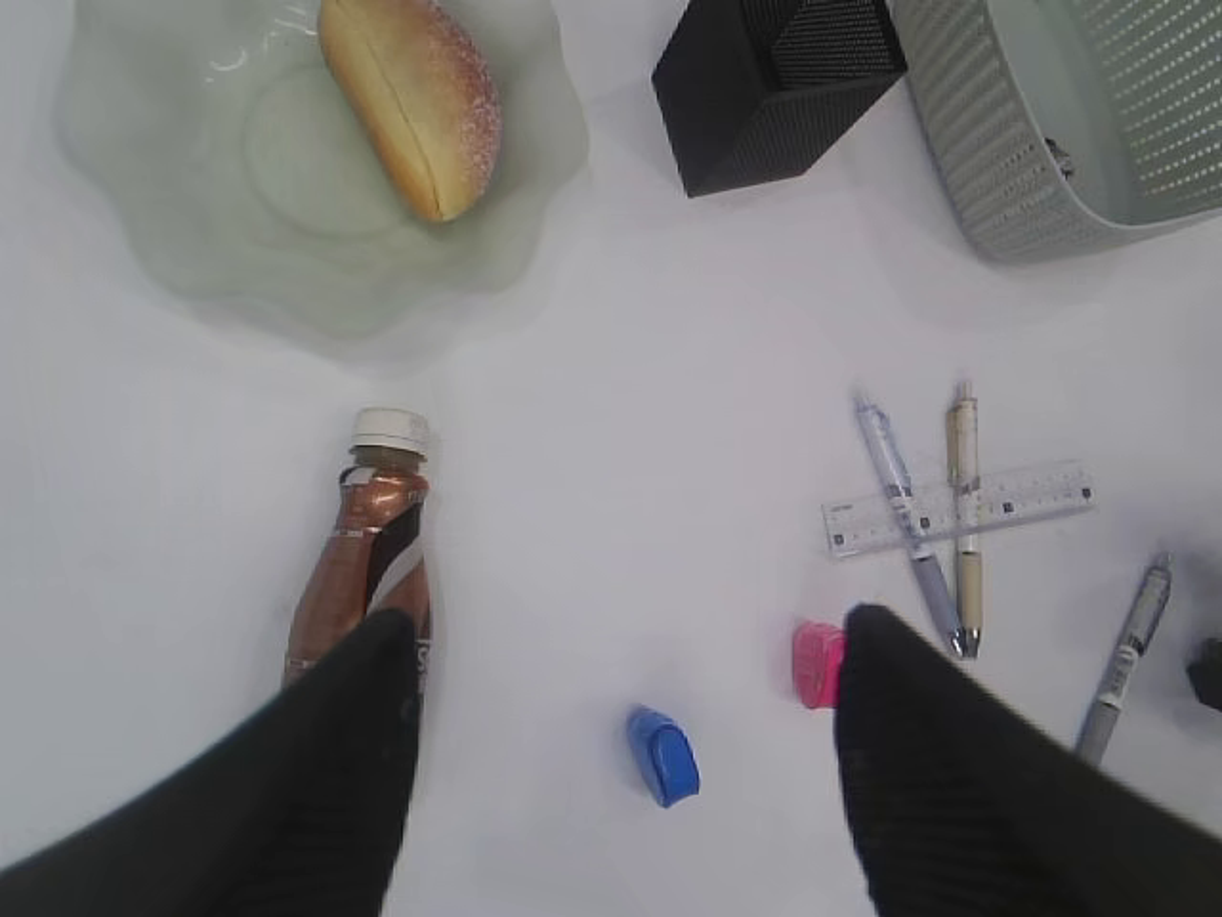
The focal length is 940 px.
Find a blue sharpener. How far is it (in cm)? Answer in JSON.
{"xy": [663, 755], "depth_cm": 41.1}
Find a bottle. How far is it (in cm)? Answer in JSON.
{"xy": [371, 564], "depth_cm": 38.2}
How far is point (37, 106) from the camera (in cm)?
43.3
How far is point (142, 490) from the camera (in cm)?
41.5
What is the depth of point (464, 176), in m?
0.424
